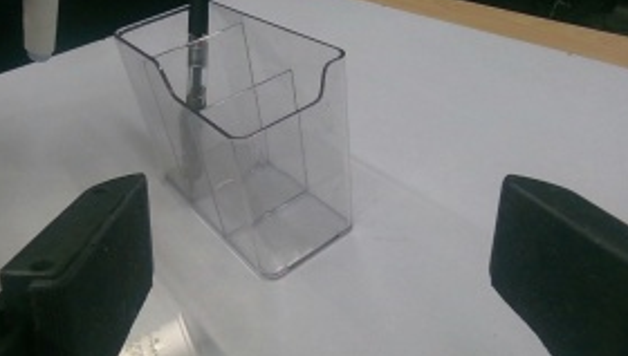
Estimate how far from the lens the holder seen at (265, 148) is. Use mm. 198 mm from the camera.
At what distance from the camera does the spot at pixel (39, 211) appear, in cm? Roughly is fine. About 30 cm.
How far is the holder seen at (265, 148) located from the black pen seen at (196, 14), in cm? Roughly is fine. It's about 12 cm.
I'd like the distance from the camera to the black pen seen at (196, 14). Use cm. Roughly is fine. Estimated at 28 cm.
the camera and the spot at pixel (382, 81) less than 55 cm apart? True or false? True.
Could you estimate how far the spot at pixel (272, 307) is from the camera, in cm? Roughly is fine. About 23 cm.
